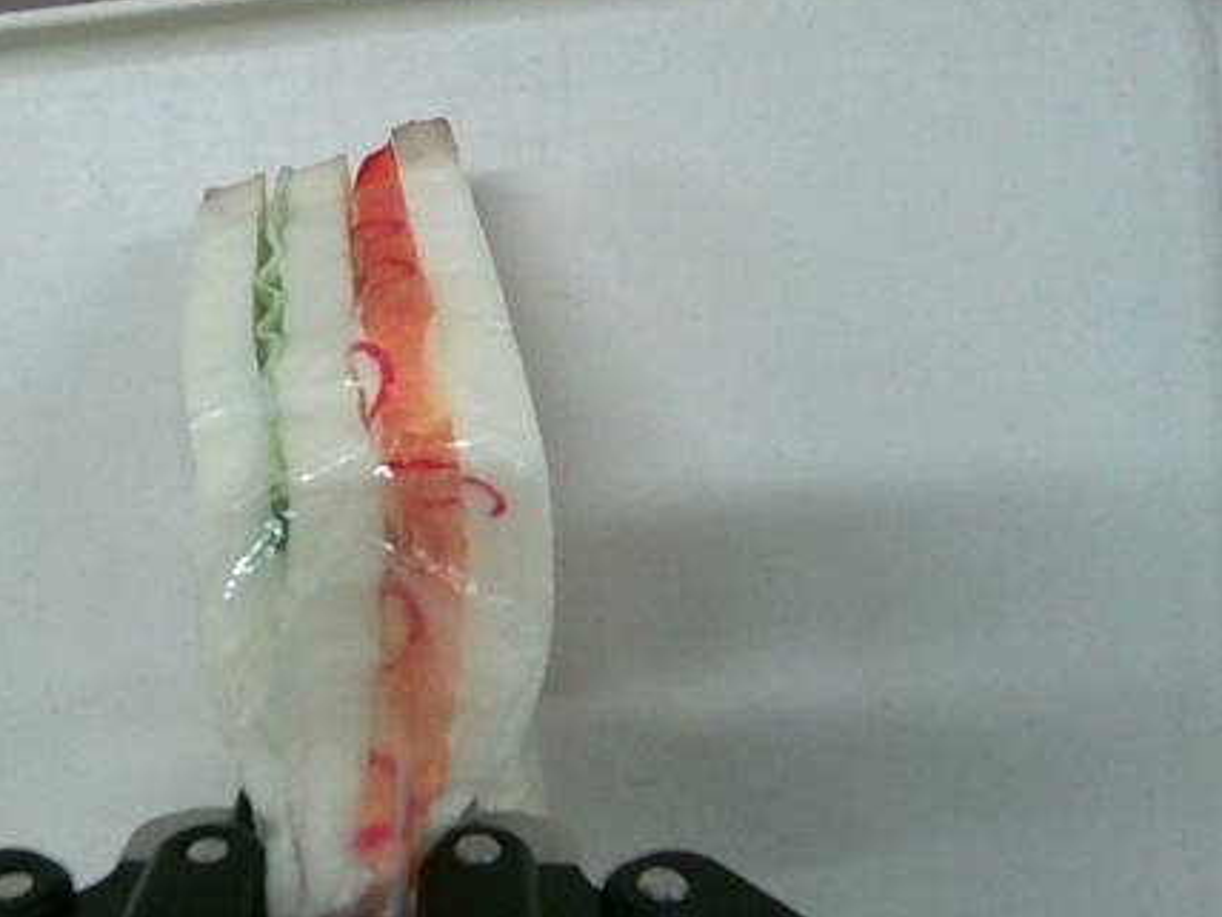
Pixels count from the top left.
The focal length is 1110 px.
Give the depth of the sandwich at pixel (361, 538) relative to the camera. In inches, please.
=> The camera is 6 in from the sandwich at pixel (361, 538).
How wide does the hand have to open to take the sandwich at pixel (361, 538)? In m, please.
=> I'd say 0.05 m.
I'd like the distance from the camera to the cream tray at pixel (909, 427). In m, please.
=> The depth is 0.23 m.
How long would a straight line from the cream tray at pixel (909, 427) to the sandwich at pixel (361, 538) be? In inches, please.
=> Just about 6 in.
